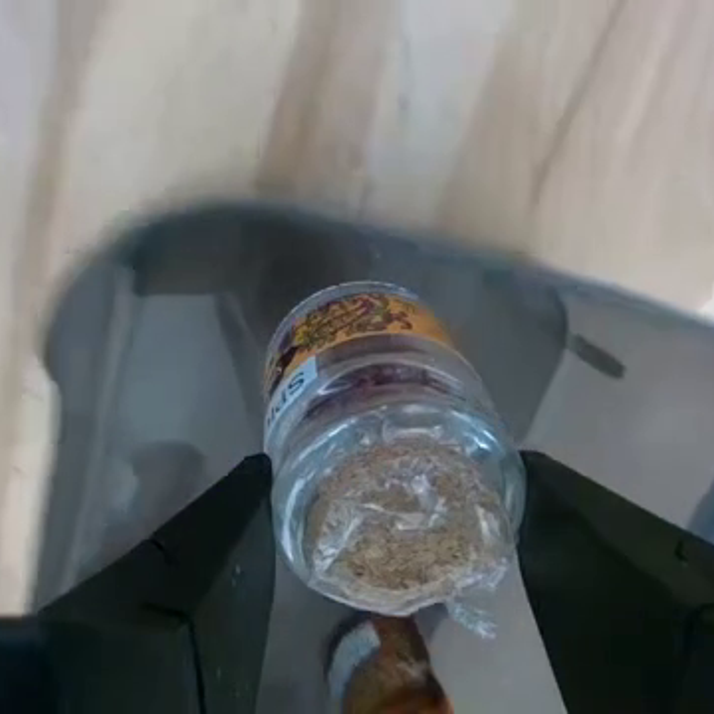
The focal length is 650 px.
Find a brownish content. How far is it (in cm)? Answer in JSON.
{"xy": [405, 518], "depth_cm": 9.3}
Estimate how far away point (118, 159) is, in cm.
14.1
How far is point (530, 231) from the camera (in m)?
0.167
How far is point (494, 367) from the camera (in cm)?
18.3
